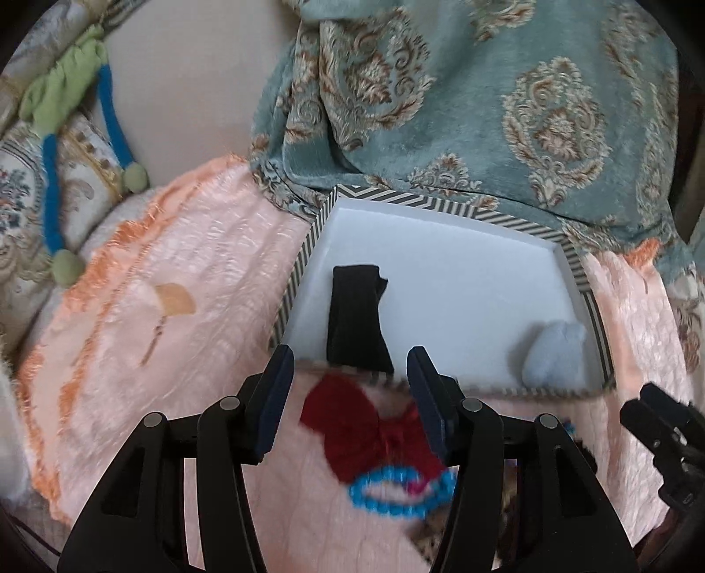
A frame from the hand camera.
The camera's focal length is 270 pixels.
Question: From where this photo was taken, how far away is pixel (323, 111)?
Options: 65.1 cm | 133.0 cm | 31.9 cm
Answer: 31.9 cm

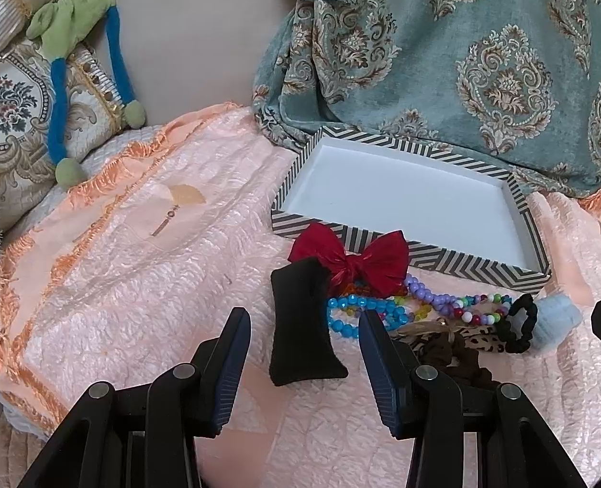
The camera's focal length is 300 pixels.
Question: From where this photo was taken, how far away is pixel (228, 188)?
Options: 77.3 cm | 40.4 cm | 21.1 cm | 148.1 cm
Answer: 40.4 cm

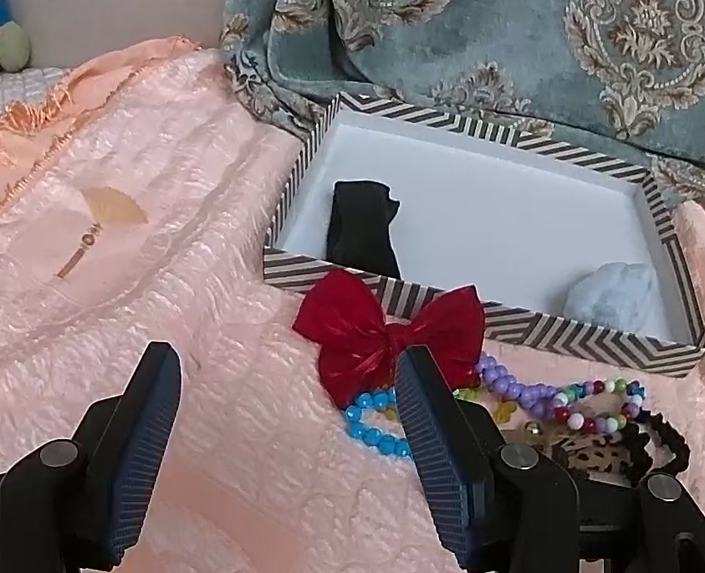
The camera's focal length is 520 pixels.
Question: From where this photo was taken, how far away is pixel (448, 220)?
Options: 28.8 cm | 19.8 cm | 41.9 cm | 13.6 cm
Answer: 41.9 cm

